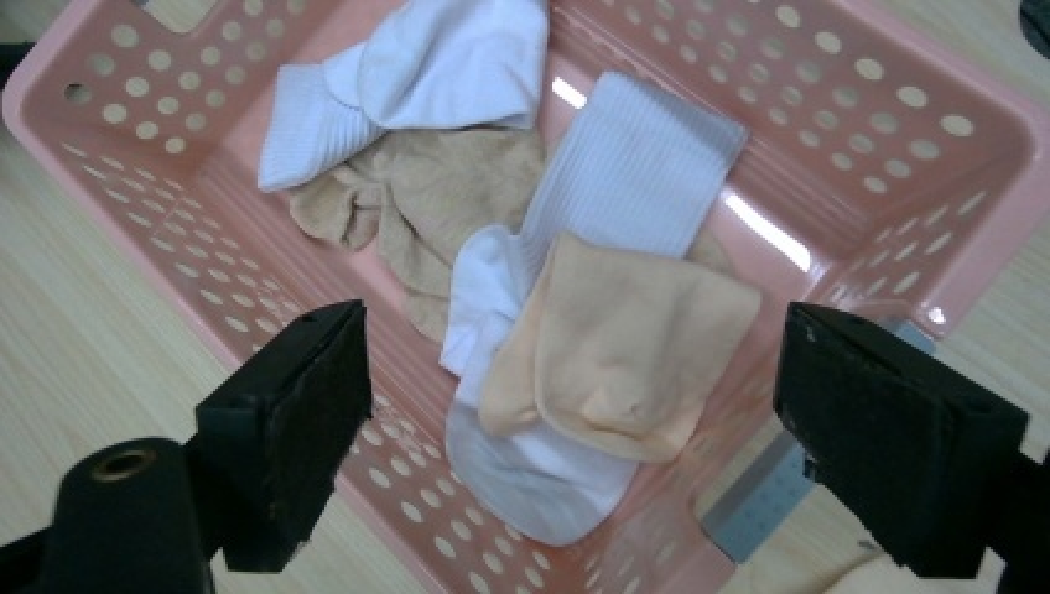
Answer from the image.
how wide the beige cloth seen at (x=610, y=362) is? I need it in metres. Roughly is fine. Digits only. 0.08
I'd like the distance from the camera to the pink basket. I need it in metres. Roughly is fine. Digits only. 0.21
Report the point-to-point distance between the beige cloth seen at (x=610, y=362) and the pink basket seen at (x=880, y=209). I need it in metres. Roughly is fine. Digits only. 0.12
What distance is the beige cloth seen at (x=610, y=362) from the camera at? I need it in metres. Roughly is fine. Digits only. 0.20
